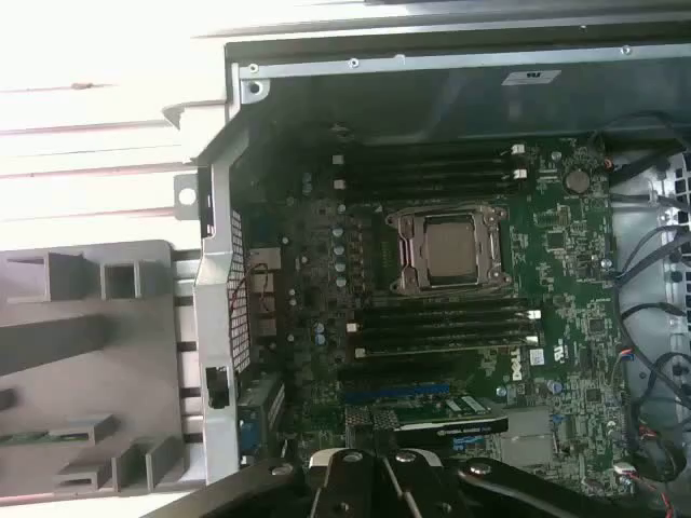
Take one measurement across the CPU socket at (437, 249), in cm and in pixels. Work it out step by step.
Physical span ≈ 8.3 cm
Edge pixels: (399, 252), (499, 246)
Apparent span = √((499 − 399)² + (252 − 246)²) = 100 px
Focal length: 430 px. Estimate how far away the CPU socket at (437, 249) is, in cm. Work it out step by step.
Depth = focal length × physical span / apparent span = 430 × 8.3 / 100 = 35.7 cm
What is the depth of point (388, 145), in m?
0.363
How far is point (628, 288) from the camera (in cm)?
36.5
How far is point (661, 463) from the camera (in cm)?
35.5
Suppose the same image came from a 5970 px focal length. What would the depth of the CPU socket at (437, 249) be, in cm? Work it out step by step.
Depth = focal length × physical span / apparent span = 5970 × 8.3 / 100 = 495.5 cm
